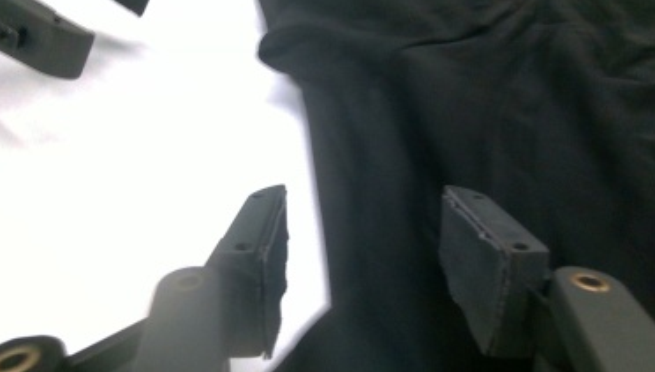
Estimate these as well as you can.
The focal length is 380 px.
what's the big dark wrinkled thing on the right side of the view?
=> It's a piece of black fabric, possibly a garment.
Estimate the camera's range to the garment at (x=504, y=111). Give it in cm. Leave out the unit.
=> 16.8
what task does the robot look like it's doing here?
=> Probably handling or folding fabric
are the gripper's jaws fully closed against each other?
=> No, there's an open gap between them.
